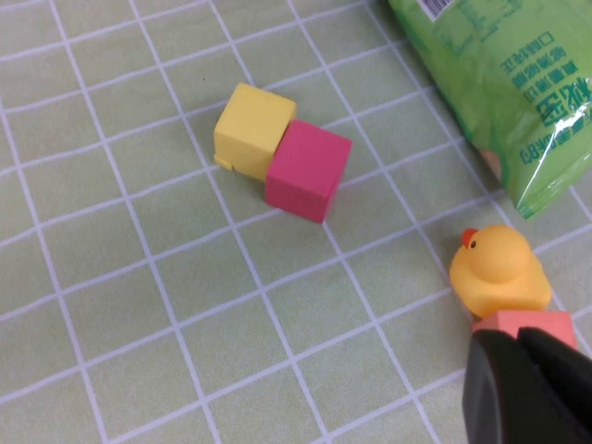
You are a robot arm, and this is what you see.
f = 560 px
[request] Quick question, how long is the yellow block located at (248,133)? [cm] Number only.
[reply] 5.1
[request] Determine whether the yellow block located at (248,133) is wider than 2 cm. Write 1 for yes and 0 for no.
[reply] 1
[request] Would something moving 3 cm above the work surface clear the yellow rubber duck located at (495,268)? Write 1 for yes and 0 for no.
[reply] 0
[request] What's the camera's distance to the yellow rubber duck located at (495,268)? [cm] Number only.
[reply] 28.0
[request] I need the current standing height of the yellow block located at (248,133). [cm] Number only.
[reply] 3.8
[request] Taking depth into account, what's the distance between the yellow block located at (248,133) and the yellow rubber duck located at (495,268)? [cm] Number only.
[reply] 14.7
